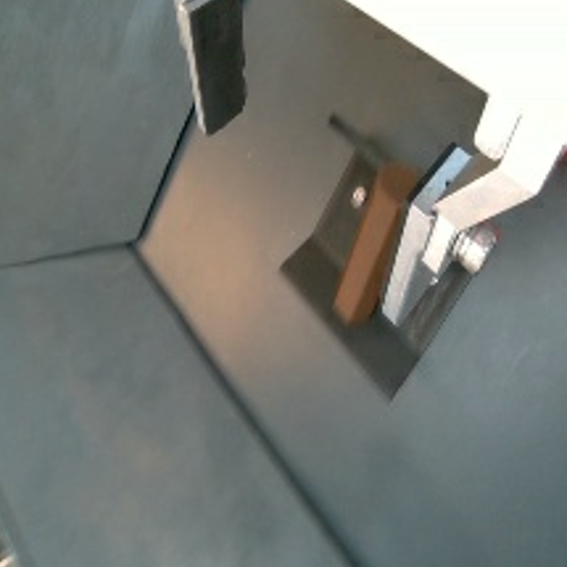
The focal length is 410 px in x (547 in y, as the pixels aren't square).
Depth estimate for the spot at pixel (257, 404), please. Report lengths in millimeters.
408 mm
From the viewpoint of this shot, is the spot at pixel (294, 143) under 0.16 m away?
No
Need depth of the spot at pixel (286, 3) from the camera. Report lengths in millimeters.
374 mm
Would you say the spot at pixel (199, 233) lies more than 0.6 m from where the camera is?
No
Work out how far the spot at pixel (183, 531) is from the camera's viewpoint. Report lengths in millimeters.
362 mm
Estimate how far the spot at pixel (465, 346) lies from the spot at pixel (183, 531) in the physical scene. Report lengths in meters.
0.264 m
